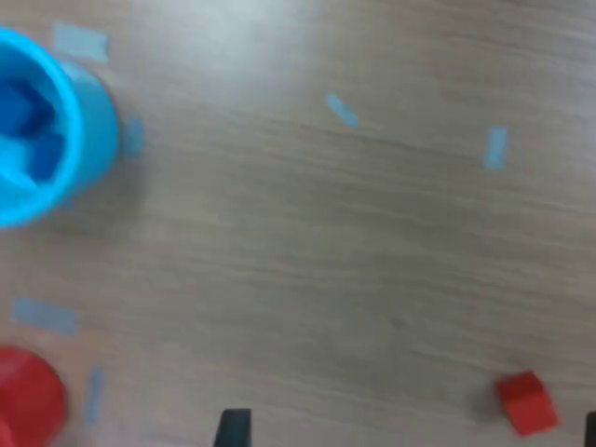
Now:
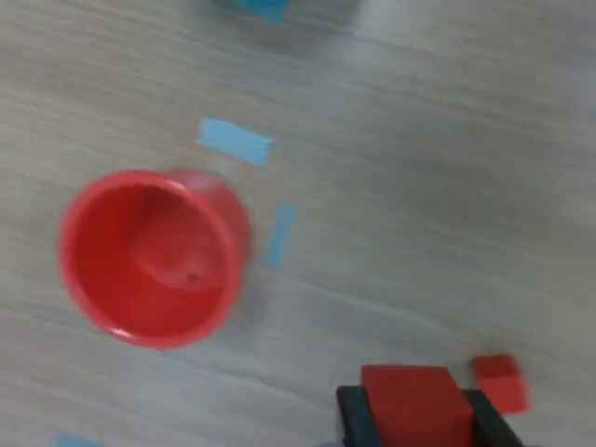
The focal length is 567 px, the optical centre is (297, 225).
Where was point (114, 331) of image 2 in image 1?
out of view
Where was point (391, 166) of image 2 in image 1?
[193, 327]
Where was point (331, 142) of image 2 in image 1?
[136, 312]
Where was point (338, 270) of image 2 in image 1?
[162, 426]
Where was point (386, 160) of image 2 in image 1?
[188, 322]
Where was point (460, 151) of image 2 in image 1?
[251, 308]
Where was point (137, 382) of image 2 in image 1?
out of view
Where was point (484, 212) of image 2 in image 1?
[283, 359]
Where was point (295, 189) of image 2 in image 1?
[110, 357]
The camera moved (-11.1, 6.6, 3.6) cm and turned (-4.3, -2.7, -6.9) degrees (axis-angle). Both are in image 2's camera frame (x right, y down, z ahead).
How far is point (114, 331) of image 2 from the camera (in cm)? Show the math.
Match in image 1: out of view, so can't triangulate
Depth: about 31.0 cm
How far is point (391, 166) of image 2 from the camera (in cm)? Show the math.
Match in image 1: (193, 327)
Lens distortion: small
Without the rotation = (193, 327) rotated by (4.3, 2.7, 6.9) degrees = (212, 272)
Parallax in x = 212 - 391 = -179 px
Pixels from centre = 212 - 297 = -85 px
Depth = (focal length * move right - pixels from centre * move ahead) / parallax = (567 * (-11.1) - (-85) * 3.6) / (-179) = (-6293.7 - (-306)) / (-179) = -5987.7 / (-179) = 33.5 cm
